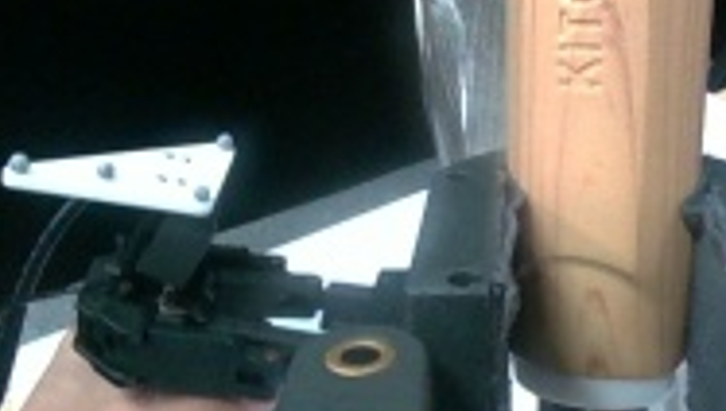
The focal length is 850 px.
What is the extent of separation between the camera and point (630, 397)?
0.096 meters

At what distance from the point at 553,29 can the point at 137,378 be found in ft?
0.992

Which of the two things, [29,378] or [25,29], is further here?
[25,29]

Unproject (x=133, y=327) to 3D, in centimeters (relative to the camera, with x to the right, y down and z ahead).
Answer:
(-8.7, 4.7, 34.9)

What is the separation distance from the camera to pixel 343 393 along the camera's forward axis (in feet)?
0.227

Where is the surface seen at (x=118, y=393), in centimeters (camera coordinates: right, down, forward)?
(-9.9, 7.8, 37.4)

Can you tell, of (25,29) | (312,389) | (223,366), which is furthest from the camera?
(25,29)

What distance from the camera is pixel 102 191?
0.335 m

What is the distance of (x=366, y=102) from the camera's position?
1348mm

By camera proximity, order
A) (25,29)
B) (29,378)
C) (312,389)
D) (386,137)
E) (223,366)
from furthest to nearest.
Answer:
1. (386,137)
2. (25,29)
3. (29,378)
4. (223,366)
5. (312,389)

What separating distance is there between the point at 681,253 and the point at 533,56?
0.028 m

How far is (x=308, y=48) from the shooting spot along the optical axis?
4.171 feet

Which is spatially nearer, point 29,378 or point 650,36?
point 650,36

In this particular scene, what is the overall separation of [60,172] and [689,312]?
0.280m

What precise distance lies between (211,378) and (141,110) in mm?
944

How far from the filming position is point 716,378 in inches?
3.24

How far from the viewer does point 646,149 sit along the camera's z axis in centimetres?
9.0

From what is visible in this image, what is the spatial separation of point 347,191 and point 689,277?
52.14 inches

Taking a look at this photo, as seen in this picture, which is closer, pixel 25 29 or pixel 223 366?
pixel 223 366

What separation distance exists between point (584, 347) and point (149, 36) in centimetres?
116.1

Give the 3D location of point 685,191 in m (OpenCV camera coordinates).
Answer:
(0.037, -0.002, 0.092)

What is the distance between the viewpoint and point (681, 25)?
8.8 cm

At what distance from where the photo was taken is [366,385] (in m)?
0.070
